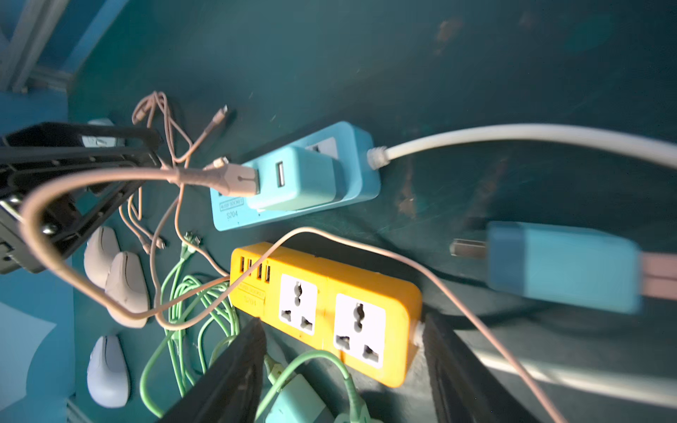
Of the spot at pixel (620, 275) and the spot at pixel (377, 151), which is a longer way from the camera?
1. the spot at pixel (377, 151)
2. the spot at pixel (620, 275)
1
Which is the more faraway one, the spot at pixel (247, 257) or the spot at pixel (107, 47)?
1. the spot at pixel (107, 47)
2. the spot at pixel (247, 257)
1
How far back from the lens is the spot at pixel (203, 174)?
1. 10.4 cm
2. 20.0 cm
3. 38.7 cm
1
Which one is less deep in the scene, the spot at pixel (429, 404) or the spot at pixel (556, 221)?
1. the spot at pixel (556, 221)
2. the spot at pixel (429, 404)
1
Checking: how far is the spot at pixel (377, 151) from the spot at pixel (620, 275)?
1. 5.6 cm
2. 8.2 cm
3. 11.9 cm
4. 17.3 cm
3
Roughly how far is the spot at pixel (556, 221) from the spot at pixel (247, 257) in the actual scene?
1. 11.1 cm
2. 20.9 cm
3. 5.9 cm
2
